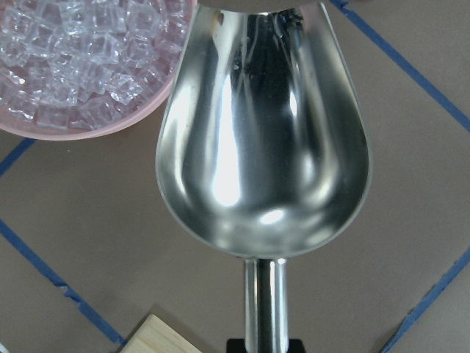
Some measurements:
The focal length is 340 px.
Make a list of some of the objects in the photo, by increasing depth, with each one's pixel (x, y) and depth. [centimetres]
- pink bowl: [23, 129], 25.9 cm
- clear plastic ice cube: [7, 90], 26.7 cm
- clear plastic ice cube: [23, 106], 27.0 cm
- clear plastic ice cube: [13, 53], 27.2 cm
- clear plastic ice cube: [16, 23], 27.3 cm
- clear plastic ice cube: [47, 115], 27.6 cm
- clear plastic ice cube: [42, 39], 28.0 cm
- clear plastic ice cube: [108, 16], 28.5 cm
- clear plastic ice cube: [59, 92], 28.5 cm
- clear plastic ice cube: [144, 20], 28.7 cm
- clear plastic ice cube: [102, 48], 28.8 cm
- clear plastic ice cube: [139, 51], 29.1 cm
- clear plastic ice cube: [96, 113], 29.2 cm
- clear plastic ice cube: [122, 87], 29.3 cm
- clear plastic ice cube: [150, 78], 29.3 cm

